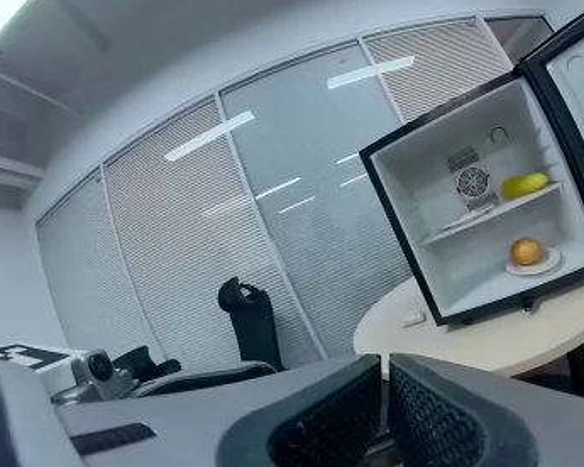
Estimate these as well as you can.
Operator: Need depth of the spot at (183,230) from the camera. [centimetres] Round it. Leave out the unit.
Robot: 176
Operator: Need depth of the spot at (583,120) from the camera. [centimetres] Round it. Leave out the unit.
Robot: 21
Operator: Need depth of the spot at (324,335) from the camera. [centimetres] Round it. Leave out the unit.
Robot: 150
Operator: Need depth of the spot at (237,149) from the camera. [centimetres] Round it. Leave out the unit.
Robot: 172
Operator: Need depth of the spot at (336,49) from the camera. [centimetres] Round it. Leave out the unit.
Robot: 163
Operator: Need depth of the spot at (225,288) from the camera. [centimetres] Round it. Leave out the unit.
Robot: 143
